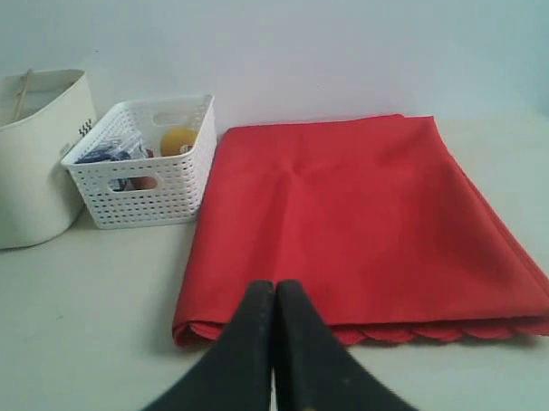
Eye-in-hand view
the cloth located at x=364, y=216 depth estimate	47.5 cm.
Euclidean the spot at x=467, y=355–the cloth located at x=364, y=216	18.0 cm.
depth reading for the spot at x=168, y=353	35.4 cm.
camera-nearest of the spot at x=18, y=366 and the spot at x=230, y=358	The spot at x=230, y=358.
depth at the spot at x=351, y=198	50.7 cm.
nearest to cam (the spot at x=293, y=340|the spot at x=306, y=95)	The spot at x=293, y=340.
the spot at x=467, y=355 observed depth	32.8 cm.
